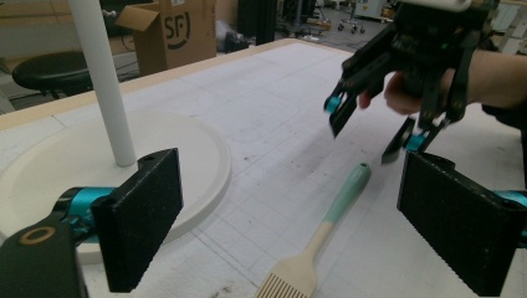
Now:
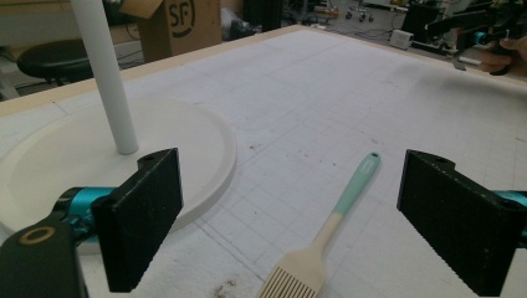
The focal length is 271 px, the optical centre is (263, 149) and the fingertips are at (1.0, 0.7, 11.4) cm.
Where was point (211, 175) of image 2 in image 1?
[207, 186]
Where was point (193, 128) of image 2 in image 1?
[189, 140]
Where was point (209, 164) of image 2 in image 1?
[205, 175]
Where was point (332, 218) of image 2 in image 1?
[323, 226]
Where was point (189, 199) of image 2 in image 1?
[186, 207]
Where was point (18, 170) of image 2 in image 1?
[18, 183]
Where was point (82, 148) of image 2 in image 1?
[81, 161]
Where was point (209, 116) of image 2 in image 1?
[205, 128]
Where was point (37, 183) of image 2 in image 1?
[38, 195]
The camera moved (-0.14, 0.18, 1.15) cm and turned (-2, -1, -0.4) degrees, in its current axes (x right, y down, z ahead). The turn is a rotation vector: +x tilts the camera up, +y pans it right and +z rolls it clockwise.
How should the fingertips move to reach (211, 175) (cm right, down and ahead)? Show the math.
Same point in image 1: (207, 186)
Lens distortion: small
Without the rotation = (207, 186) rotated by (2, 1, 0.4) degrees = (212, 176)
Shift in x = 212 - 211 = 1 px, too small to triangulate
Estimated depth ~ 24.0 cm
Right of the camera = (x - centre x) * depth / focal length = (211 - 263) * 24.0 / 271 = -4.6 cm
Down from the camera = (y - centre y) * depth / focal length = (175 - 149) * 24.0 / 271 = 2.3 cm
From the fingertips = (right, down, depth) - fingertips = (-4.6, 2.3, 24.0) - (1.0, 0.7, 11.4) = (-5.6, 1.6, 12.6) cm
Between the fingers? no
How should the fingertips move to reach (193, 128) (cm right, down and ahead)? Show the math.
Same point in image 1: (189, 140)
Lens distortion: small
Without the rotation = (189, 140) rotated by (2, 1, 0.4) degrees = (194, 130)
Shift in y = 130 - 128 = 2 px, too small to triangulate
Estimated depth ~ 29.7 cm
Right of the camera = (x - centre x) * depth / focal length = (193 - 263) * 29.7 / 271 = -7.7 cm
Down from the camera = (y - centre y) * depth / focal length = (128 - 149) * 29.7 / 271 = -2.3 cm
From the fingertips = (right, down, depth) - fingertips = (-7.7, -2.3, 29.7) - (1.0, 0.7, 11.4) = (-8.7, -3.0, 18.3) cm
Between the fingers? no
